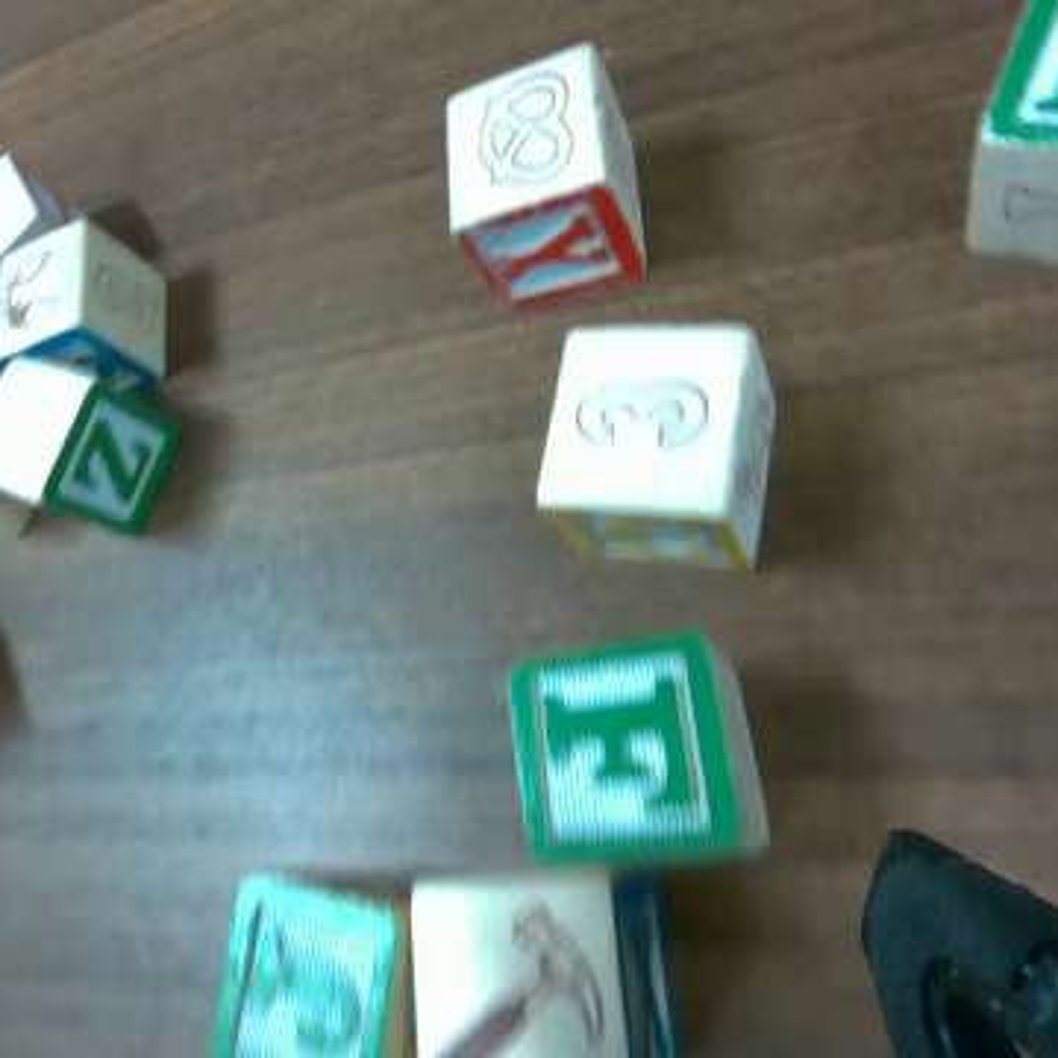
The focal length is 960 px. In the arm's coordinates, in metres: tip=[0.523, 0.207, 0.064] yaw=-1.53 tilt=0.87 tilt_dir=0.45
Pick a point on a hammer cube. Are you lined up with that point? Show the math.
Hammer cube: pixel (512, 965)
Going straight down, the gripper lands at: (541, 877)
Error right in the picture ≈ -0.005 m
Error up in the picture ≈ -0.012 m
Picture right, in the arm's axes = (cos(yaw), sin(yaw)) = (cos(-1.53), sin(-1.53)) = (0.041, -0.999)
Picture up, in the arm's axes = (-sin(yaw), cos(yaw)) = (0.999, 0.041)
Move = error right * picture right + error up * picture up = -0.005 * (0.041, -0.999) + (-0.012) * (0.999, 0.041) = (-0.012, 0.005) m
Target = tip + move = (0.523, 0.207) + (-0.012, 0.005) = (0.511, 0.212) m
Length of the move = sqrt((-0.012)^2 + 0.005^2) = 0.013 m
Lined up (within 0.02 m)? 0.013 < 0.02, so yes
